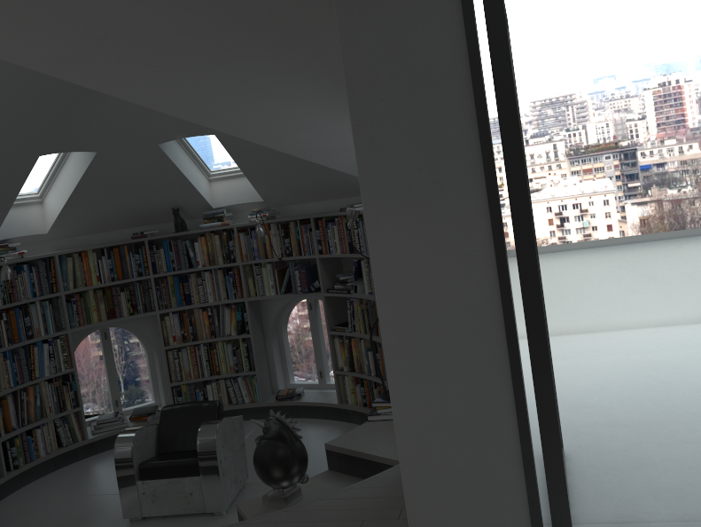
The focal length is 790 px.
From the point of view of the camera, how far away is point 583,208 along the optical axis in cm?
1936

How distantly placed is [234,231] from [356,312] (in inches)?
63.8

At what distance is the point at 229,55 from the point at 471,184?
4.46 ft

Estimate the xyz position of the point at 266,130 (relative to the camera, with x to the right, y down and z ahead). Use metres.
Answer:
(-0.49, -0.77, 4.50)

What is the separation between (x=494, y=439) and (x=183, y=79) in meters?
2.28

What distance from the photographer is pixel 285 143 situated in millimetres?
4663

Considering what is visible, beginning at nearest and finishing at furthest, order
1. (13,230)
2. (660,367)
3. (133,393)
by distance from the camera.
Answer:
(660,367) < (13,230) < (133,393)

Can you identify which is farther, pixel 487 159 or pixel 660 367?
pixel 660 367

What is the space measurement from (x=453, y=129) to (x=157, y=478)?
397 centimetres

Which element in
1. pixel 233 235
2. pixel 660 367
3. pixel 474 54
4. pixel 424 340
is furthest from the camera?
pixel 233 235

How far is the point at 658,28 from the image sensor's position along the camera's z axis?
17.9 meters

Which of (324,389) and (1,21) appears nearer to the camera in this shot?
(1,21)

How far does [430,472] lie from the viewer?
11.3ft

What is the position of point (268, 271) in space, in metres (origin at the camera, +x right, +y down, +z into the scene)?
(-0.85, 0.08, 8.05)

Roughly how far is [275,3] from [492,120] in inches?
680

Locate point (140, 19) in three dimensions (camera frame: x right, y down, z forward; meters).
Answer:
(-0.93, -1.08, 3.40)

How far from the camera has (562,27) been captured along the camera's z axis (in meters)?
18.9

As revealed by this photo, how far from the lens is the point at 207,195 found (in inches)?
322

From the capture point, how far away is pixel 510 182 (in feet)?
10.6

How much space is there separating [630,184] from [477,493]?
662 inches

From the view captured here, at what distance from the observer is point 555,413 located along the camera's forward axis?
130 inches

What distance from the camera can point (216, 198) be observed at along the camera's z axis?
826 cm

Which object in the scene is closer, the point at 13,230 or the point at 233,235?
the point at 13,230
